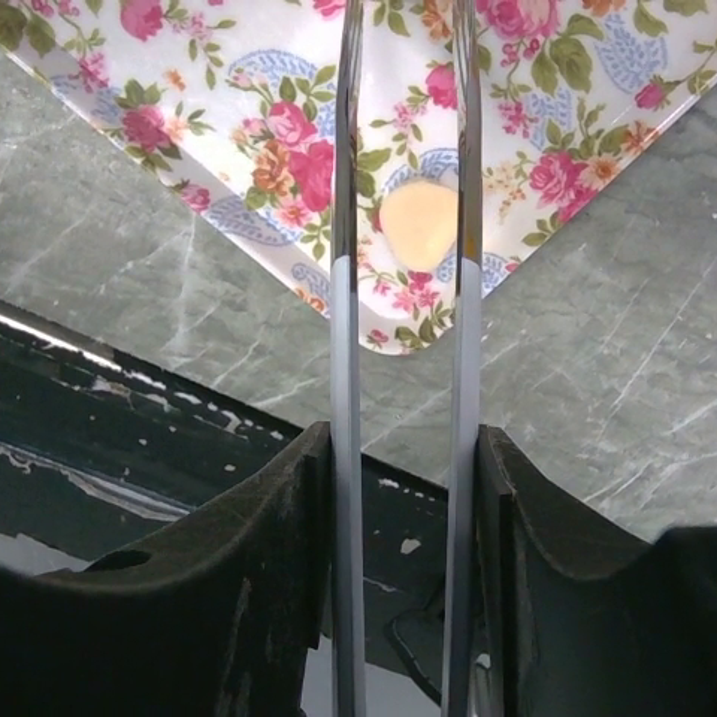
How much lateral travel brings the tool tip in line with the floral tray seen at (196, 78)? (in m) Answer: 0.079 m left
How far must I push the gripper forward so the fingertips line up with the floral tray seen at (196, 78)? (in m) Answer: roughly 0.141 m
